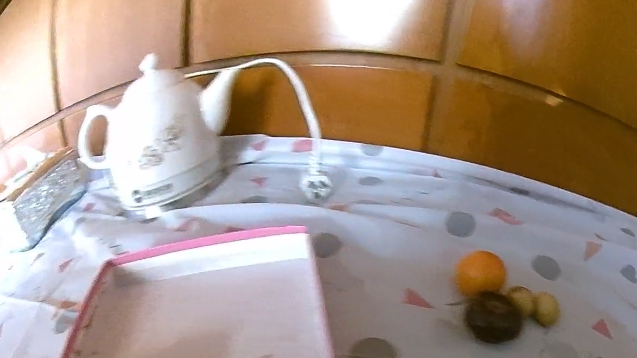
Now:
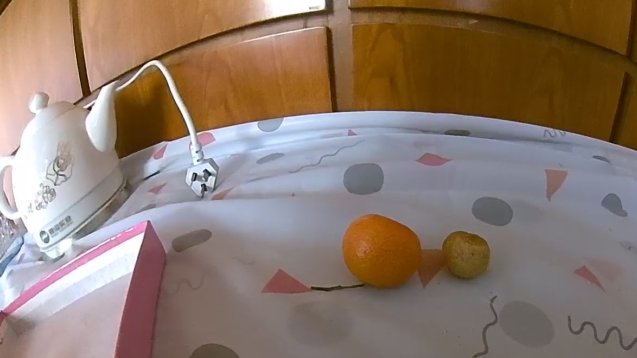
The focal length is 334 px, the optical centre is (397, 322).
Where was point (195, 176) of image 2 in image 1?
[310, 184]
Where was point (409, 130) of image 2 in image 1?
[482, 180]
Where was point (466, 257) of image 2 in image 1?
[534, 303]
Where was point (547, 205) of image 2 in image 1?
[582, 267]
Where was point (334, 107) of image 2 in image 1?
[423, 146]
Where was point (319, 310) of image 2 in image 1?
[442, 322]
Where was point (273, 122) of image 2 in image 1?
[373, 148]
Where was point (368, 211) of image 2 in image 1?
[462, 252]
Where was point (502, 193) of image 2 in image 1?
[553, 255]
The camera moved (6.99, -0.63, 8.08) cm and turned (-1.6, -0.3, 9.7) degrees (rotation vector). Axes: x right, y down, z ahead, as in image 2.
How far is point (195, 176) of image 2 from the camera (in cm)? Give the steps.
In image 1: (310, 184)
Lens distortion: too large to triangulate
Depth by eye ≈ 24.4 cm
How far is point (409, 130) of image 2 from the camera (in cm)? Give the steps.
In image 1: (482, 180)
Lens distortion: too large to triangulate
Depth by eye ≈ 33.4 cm
